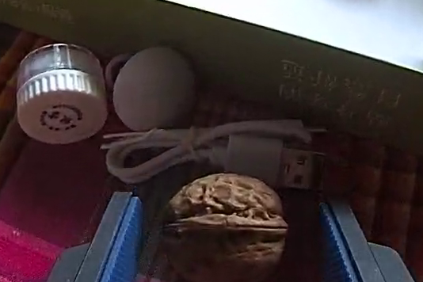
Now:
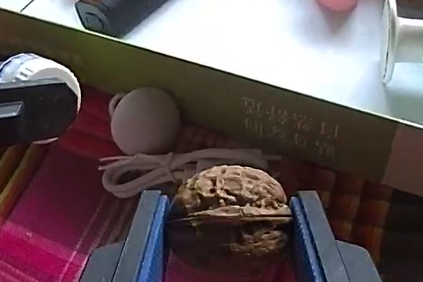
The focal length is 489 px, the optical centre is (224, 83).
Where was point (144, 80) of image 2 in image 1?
[153, 37]
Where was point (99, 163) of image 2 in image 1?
[102, 141]
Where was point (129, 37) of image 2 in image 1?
out of view
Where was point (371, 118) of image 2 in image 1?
out of view
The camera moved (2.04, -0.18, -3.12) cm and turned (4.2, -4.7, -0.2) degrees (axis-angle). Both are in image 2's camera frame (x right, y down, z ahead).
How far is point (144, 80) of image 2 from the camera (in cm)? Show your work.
In image 1: (153, 37)
Lens distortion: small
With the camera's turn undone = (153, 37) rotated by (-4.2, 4.7, 0.2) degrees = (194, 73)
Parallax in x = 194 - 144 = 50 px
Pixels from centre = 194 - 224 = -30 px
Depth = (focal length × move right - pixels from centre × move ahead) / parallax = (489 × 2.04 - (-30) × (-3.12)) / 50 = (997.56 - 93.6) / 50 = 903.96 / 50 = 18.1 cm
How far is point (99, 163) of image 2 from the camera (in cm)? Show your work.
In image 1: (102, 141)
Lens distortion: small
With the camera's turn undone = (102, 141) rotated by (-4.2, 4.7, 0.2) degrees = (142, 176)
Parallax in x = 142 - 99 = 43 px
Pixels from centre = 142 - 224 = -82 px
Depth = (focal length × move right - pixels from centre × move ahead) / parallax = (489 × 2.04 - (-82) × (-3.12)) / 43 = (997.56 - 255.84) / 43 = 741.72 / 43 = 17.2 cm
